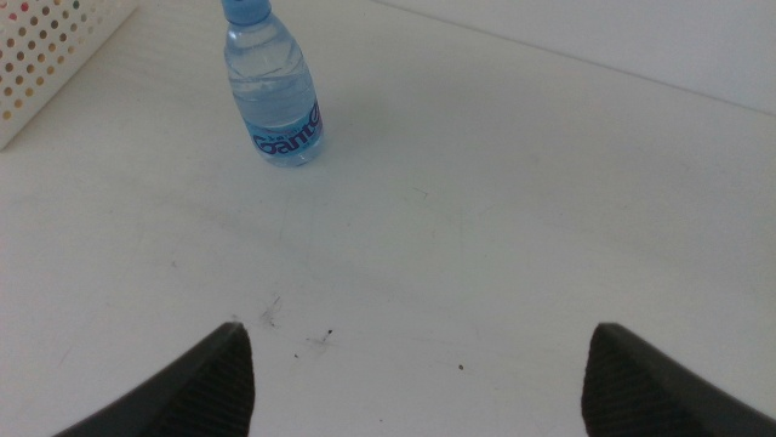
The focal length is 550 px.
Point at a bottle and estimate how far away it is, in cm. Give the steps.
Pixel: (270, 79)
Edge pixels: (233, 90), (308, 69)
Span in the image = sqrt((308 - 233)^2 + (90 - 69)^2) = 78 px
Physical span ≈ 6.2 cm
Depth = focal length * physical span / span in the image = 550 * 6.2 / 78 = 43.7 cm
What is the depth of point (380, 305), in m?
0.431
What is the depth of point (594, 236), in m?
0.463
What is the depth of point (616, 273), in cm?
44.4
